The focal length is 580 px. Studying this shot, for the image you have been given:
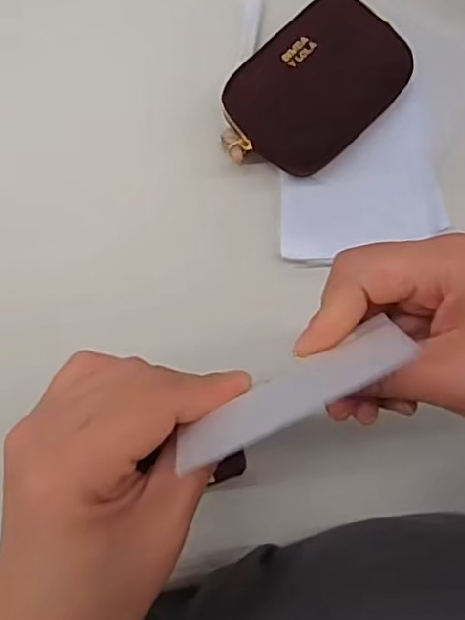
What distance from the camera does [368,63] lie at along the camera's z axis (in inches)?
13.65

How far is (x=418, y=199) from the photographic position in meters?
0.37

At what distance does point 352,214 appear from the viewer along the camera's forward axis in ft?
1.23

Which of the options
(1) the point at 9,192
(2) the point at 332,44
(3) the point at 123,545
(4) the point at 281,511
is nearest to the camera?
(3) the point at 123,545

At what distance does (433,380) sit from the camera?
22.0 centimetres

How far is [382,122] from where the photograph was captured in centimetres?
36.1

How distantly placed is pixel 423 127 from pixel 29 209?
0.36 m

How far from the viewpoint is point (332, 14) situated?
34.2 cm

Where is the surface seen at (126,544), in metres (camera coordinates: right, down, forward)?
(-0.035, 0.074, 0.211)

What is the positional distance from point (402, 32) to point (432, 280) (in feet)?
0.72

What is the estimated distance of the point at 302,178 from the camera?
0.37m

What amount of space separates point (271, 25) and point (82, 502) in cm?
31.3

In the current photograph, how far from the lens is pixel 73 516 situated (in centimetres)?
19.7

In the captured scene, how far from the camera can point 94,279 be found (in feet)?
1.89

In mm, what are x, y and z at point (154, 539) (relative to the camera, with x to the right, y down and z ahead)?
(-26, 75, 217)

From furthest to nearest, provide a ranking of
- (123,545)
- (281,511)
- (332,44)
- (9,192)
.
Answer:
(9,192) > (281,511) > (332,44) > (123,545)

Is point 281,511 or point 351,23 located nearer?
point 351,23

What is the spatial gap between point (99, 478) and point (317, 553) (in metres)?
0.18

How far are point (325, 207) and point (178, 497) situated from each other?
0.22 m

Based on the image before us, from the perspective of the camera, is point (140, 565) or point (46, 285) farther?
point (46, 285)

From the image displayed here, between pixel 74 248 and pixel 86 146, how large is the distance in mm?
100

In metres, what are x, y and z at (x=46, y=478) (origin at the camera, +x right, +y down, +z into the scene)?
(-0.058, 0.050, 0.197)

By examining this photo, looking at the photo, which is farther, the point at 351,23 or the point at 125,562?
the point at 351,23
